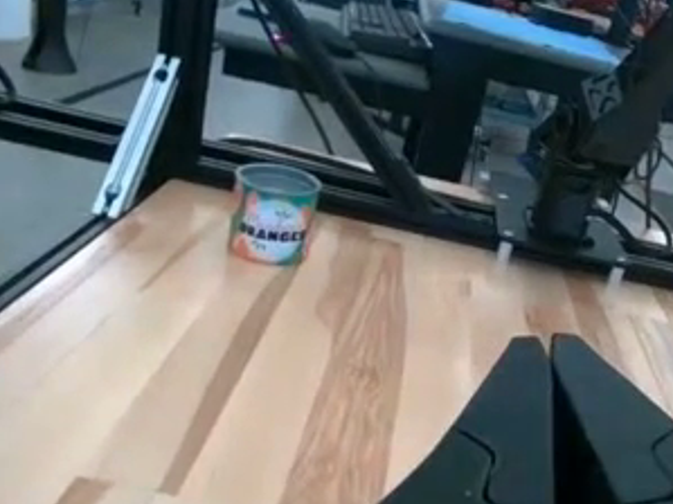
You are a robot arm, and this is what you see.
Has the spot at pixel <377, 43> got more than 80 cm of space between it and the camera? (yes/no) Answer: yes
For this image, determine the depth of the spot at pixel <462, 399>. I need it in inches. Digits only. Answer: 17.1
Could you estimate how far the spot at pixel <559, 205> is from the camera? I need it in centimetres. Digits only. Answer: 63.8
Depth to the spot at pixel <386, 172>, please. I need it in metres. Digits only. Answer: 0.654
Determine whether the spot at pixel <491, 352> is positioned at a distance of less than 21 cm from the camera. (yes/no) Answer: no
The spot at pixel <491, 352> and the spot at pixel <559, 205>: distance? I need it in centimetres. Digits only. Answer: 20.9
